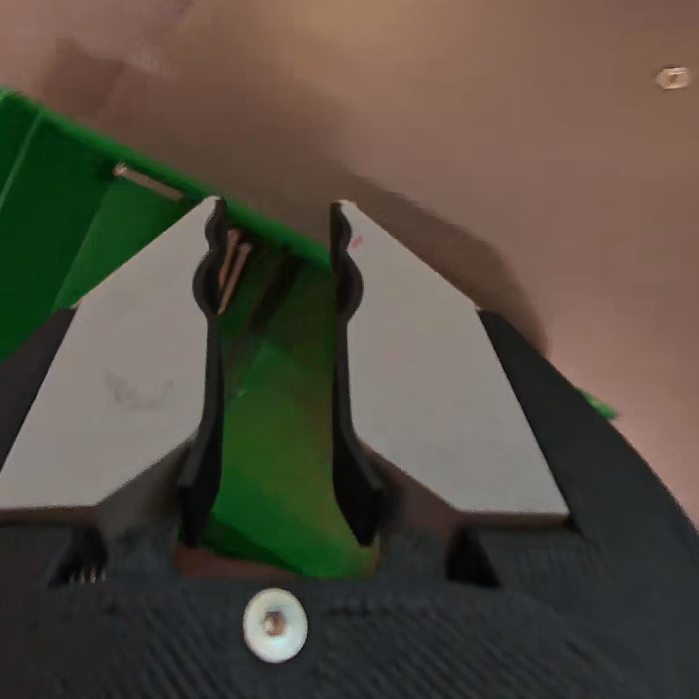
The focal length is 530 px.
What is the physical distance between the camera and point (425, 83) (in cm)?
28.0

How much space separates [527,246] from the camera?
0.296m

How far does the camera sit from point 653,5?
26.4 centimetres

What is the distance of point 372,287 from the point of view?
0.101m

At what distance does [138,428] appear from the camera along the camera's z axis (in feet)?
0.239

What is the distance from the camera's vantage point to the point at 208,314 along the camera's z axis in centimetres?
10.1

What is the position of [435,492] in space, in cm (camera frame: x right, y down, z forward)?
(1.0, 1.6, 7.1)

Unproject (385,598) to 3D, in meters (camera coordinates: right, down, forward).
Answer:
(0.003, 0.023, 0.058)

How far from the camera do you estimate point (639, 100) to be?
27.5 centimetres

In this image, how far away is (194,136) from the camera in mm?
296

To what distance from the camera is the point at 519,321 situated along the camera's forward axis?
1.001 ft

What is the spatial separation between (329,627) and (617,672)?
2.5 cm

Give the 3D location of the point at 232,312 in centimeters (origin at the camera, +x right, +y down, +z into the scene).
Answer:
(-7.1, -2.4, 31.4)

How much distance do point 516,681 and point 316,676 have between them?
0.057 feet
